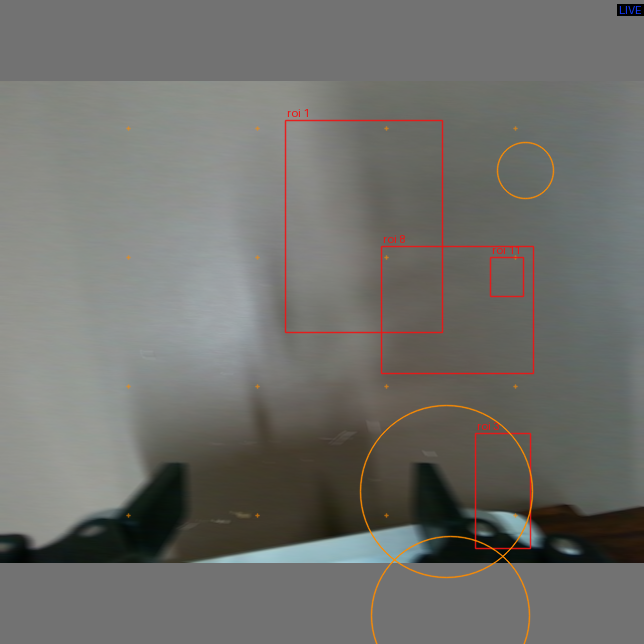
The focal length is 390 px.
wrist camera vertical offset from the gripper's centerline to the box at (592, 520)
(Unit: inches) Down 3.6 in
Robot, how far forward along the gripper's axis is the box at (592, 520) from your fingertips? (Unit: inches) About 4.5 in
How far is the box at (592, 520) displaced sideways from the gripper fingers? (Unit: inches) Right 8.2 in
